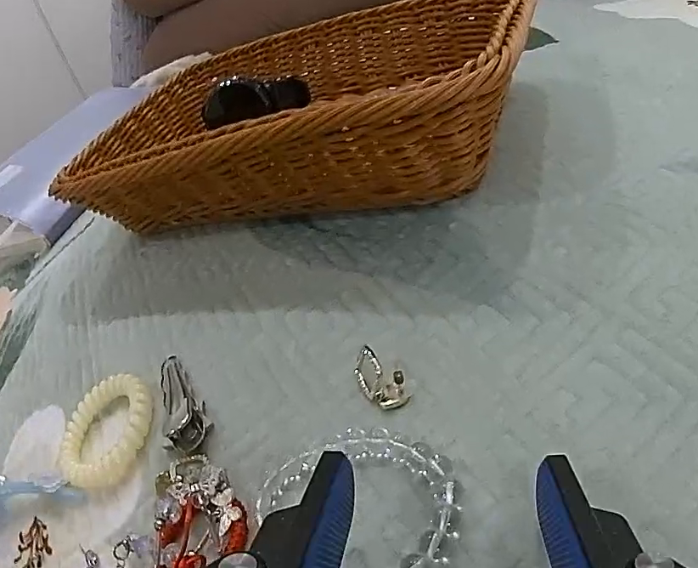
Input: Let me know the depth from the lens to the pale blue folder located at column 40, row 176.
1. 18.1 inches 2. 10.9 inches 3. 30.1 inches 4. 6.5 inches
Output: 1. 18.1 inches
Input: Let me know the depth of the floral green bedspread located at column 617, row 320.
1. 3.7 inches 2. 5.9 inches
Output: 2. 5.9 inches
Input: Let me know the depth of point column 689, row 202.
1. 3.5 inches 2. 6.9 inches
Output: 2. 6.9 inches
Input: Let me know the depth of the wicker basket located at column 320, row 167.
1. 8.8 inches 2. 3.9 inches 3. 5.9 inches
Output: 1. 8.8 inches
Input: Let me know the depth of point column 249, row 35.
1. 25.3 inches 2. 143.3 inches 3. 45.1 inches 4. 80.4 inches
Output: 1. 25.3 inches
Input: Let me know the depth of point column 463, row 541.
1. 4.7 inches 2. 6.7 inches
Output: 1. 4.7 inches
